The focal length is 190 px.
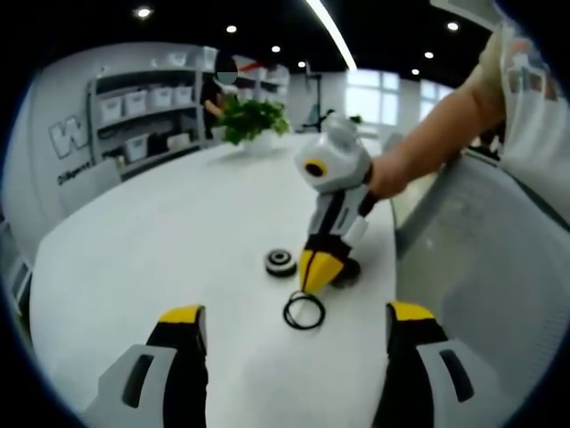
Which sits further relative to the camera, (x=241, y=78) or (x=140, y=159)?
(x=241, y=78)

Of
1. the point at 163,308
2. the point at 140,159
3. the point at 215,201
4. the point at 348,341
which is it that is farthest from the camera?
the point at 140,159

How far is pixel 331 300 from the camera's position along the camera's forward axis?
8.17 inches

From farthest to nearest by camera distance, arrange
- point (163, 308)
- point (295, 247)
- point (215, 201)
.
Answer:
1. point (215, 201)
2. point (295, 247)
3. point (163, 308)

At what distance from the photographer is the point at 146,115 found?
1359 millimetres

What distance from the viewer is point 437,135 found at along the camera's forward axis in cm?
19.6

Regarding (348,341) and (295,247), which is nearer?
(348,341)

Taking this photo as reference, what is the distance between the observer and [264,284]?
0.229 meters

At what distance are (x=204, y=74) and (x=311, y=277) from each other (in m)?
2.882

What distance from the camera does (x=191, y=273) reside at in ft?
0.788

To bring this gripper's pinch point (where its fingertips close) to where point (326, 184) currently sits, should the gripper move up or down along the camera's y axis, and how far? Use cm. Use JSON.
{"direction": "up", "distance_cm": 10.0}

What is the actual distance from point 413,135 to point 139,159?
2.441 m

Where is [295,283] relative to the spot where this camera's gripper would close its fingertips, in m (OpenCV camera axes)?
(0.000, 0.023, 0.116)

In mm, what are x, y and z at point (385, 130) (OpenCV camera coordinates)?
(2336, -2230, 4001)

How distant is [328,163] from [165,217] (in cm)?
39.5

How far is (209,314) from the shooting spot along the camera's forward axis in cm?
18.6

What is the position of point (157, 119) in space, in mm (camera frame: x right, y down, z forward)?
(-1869, -1382, 1852)

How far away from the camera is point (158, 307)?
0.182m

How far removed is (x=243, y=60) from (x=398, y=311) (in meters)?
4.272

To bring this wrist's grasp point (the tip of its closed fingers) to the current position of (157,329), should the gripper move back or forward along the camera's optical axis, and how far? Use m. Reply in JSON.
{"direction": "back", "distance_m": 0.050}

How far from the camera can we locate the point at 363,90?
375.9 centimetres

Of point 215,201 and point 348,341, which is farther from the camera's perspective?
point 215,201

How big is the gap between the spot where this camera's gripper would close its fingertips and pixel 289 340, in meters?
0.081

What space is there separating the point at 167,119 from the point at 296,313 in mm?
2977

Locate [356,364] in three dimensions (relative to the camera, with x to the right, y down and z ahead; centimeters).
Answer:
(6.2, 14.0, 13.6)

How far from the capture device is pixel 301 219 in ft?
1.191

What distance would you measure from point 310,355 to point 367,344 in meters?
0.060
